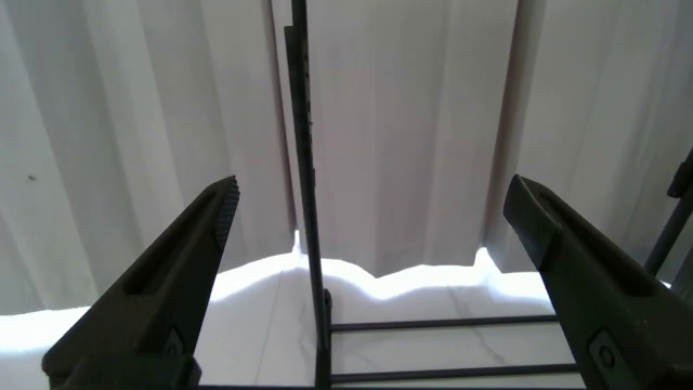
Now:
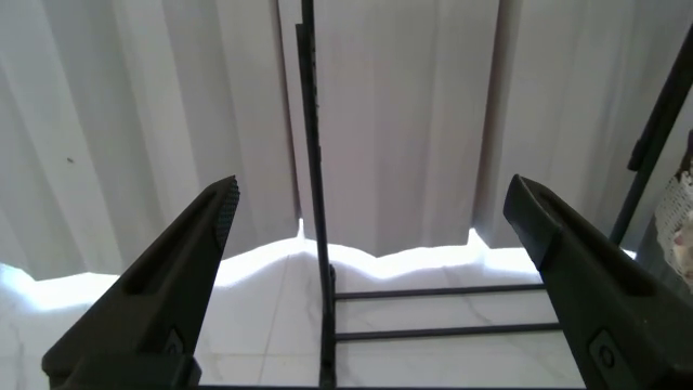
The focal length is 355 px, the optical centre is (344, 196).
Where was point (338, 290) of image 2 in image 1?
[334, 321]
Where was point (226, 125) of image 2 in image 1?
[211, 137]
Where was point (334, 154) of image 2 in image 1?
[331, 169]
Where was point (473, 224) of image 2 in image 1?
[484, 243]
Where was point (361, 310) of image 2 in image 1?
[359, 344]
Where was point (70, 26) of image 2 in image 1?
[27, 26]
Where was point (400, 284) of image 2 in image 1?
[403, 313]
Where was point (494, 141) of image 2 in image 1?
[508, 156]
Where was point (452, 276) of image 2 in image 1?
[460, 304]
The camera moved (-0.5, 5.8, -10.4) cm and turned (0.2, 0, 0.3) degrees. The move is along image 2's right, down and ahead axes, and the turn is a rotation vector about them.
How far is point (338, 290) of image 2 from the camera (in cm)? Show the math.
Same point in image 1: (334, 321)
Lens distortion: small
Without the rotation = (334, 321) rotated by (-0.2, 0, -0.3) degrees = (335, 322)
Disparity in y = 322 - 290 = 32 px
Pixels from centre = 322 - 196 = 126 px
Depth = (focal length * move down - pixels from centre * move ahead) / disparity = (355 * 5.8 - 126 * (-10.4)) / 32 = (2059 - (-1310.4)) / 32 = 3369.4 / 32 = 105.3 cm
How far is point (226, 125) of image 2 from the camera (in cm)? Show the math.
Same point in image 1: (211, 137)
Lens distortion: small
Without the rotation = (211, 137) rotated by (-0.2, 0, -0.3) degrees = (211, 139)
Disparity in x = 211 - 226 = -15 px
Pixels from centre = 211 - 344 = -133 px
Depth = (focal length * move right - pixels from centre * move ahead) / disparity = (355 * (-0.5) - (-133) * (-10.4)) / (-15) = (-177.5 - 1383.2) / (-15) = -1560.7 / (-15) = 104.0 cm
